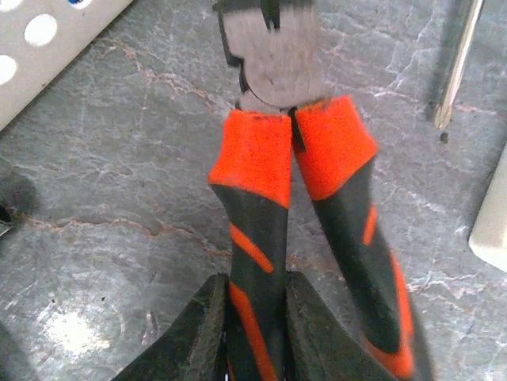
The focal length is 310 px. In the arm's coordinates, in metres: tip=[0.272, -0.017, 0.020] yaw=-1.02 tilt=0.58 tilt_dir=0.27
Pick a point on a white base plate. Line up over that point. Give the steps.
White base plate: pixel (81, 20)
Going straight down, the gripper lands at: (260, 302)
Offset right in the image ≈ -0.055 m
Offset up in the image ≈ 0.088 m
Image right, in the arm's axes = (cos(yaw), sin(yaw)) = (cos(-1.02), sin(-1.02)) = (0.523, -0.852)
Image up, in the arm's axes = (-sin(yaw), cos(yaw)) = (0.852, 0.523)
Move = offset right × image right + offset up × image up = -0.055 × (0.523, -0.852) + 0.088 × (0.852, 0.523) = (0.046, 0.093) m
New position = tip + move = (0.272, -0.017) + (0.046, 0.093) = (0.318, 0.076) m
Length of the move = √(0.046² + 0.093²) = 0.104 m
Lined up before the move (within 0.02 m)? 0.104 ≥ 0.02, so no
